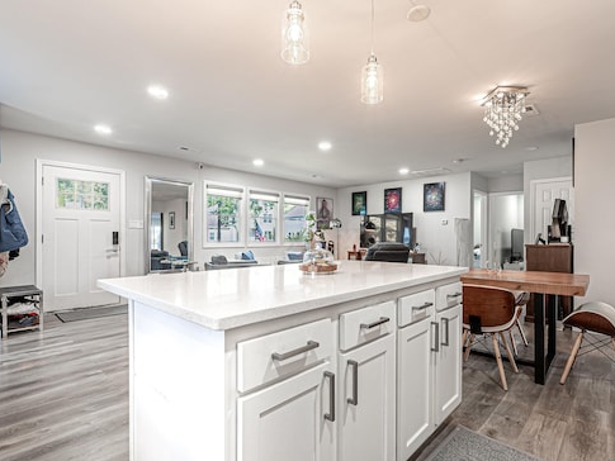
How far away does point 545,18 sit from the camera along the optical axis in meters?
1.99

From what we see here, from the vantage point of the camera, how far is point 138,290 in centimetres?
118

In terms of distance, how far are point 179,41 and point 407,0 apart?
1515 millimetres

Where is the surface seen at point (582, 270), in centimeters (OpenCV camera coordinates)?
(327, 48, 381)

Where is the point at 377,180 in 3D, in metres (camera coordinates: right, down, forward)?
(1.70, -1.19, 8.04)

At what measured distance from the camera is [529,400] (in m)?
2.15

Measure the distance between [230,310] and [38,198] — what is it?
5.27 meters

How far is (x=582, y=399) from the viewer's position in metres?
2.15

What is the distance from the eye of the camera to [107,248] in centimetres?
538

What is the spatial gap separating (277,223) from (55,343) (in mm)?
4878

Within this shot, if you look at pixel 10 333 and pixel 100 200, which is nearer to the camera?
pixel 10 333

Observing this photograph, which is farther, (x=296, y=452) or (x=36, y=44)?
(x=36, y=44)

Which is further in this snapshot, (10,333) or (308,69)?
(10,333)

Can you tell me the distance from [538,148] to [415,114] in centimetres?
263

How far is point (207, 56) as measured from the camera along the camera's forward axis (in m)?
2.59

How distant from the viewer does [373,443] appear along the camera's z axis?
4.14ft

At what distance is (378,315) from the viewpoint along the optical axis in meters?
1.30

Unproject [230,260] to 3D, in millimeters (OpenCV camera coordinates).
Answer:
(-1509, 602, 6821)

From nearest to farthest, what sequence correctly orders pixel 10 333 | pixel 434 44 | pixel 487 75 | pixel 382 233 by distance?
pixel 434 44 < pixel 487 75 < pixel 10 333 < pixel 382 233

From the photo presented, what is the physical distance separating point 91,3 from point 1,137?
366 cm

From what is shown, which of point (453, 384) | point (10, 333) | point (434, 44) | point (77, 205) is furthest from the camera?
point (77, 205)

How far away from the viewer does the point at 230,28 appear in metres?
2.23

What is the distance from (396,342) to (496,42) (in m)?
2.16
